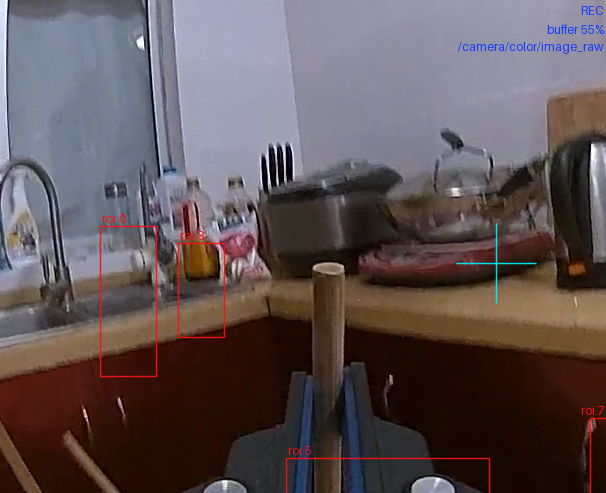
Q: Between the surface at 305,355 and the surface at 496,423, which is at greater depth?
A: The surface at 305,355
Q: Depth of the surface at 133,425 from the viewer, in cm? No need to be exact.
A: Approximately 90cm
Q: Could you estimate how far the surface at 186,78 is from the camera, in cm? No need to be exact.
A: Approximately 162cm
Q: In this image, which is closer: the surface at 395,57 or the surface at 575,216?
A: The surface at 575,216
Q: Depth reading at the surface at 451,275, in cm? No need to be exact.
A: Approximately 89cm
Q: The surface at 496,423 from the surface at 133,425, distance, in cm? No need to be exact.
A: Approximately 62cm
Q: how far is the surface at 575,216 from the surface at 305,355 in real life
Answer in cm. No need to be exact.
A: Approximately 56cm
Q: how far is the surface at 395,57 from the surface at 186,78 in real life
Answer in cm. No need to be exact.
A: Approximately 65cm
